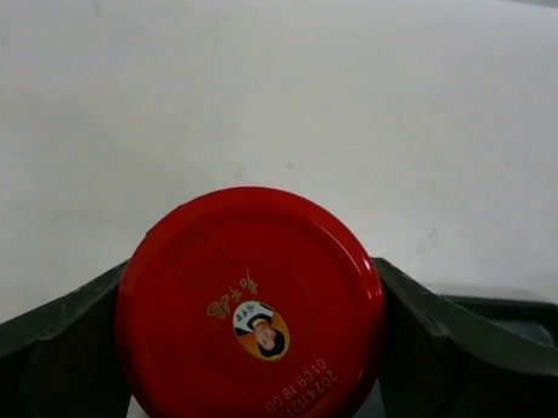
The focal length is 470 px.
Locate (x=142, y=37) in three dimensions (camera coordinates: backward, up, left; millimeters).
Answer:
(-404, 148, 118)

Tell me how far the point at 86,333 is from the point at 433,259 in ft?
1.139

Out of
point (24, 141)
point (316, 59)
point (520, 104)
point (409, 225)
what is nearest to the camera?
point (24, 141)

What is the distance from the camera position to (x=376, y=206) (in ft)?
1.320

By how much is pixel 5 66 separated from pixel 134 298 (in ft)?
1.157

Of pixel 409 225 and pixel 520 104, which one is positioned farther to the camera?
pixel 520 104

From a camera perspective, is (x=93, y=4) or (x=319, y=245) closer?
(x=319, y=245)

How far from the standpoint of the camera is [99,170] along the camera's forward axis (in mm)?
368

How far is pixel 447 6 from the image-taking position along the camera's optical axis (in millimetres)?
474

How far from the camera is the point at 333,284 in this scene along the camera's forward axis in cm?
11.2

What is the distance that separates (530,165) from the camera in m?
0.442

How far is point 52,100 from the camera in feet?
1.232

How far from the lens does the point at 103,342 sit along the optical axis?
0.351 feet

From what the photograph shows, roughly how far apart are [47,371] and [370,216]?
340mm

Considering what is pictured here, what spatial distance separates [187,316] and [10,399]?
4.4 cm

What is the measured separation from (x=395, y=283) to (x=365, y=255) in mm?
10

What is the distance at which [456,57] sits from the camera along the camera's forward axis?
45.9cm

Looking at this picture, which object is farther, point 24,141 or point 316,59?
point 316,59

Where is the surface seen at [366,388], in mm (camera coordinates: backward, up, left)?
(-110, -42, -21)

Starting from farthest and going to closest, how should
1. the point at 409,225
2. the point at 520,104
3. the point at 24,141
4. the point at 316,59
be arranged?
the point at 520,104
the point at 316,59
the point at 409,225
the point at 24,141

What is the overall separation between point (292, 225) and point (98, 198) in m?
0.287

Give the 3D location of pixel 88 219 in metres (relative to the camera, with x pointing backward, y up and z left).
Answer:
(-0.356, -0.008, 0.146)

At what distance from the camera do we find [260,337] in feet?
0.358
